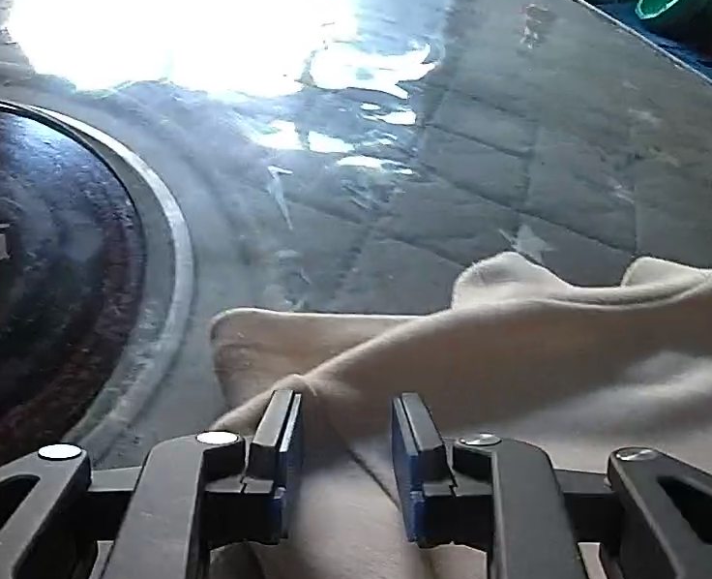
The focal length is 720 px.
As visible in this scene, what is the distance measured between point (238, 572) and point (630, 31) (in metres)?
0.617

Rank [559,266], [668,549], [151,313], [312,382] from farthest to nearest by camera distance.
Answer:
[559,266]
[151,313]
[312,382]
[668,549]

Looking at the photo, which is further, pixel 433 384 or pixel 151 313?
pixel 151 313

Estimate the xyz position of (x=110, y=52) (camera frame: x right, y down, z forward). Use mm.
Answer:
(-130, -124, 349)

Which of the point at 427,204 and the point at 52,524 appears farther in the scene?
the point at 427,204

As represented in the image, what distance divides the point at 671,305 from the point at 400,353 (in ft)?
0.344

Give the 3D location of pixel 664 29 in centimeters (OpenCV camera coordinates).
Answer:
(89.6, -73.3, 183.6)

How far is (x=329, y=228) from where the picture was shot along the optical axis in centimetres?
26.7

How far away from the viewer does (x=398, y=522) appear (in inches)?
6.04

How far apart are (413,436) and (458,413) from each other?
5.9 centimetres

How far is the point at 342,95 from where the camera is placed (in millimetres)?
359

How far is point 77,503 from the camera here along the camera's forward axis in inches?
3.63

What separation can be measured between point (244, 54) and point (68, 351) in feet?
0.762

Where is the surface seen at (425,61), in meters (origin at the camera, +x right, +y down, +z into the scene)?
(0.043, -0.139, 0.423)

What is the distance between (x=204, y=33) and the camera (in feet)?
1.279

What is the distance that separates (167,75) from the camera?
34.1 centimetres

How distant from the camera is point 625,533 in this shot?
91 mm

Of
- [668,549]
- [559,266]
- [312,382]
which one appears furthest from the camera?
[559,266]

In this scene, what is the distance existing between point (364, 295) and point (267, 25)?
247 millimetres

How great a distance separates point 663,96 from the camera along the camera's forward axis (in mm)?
479

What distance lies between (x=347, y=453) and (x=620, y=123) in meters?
0.326

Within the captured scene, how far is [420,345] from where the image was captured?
0.187 metres

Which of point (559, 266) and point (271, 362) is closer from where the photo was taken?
point (271, 362)
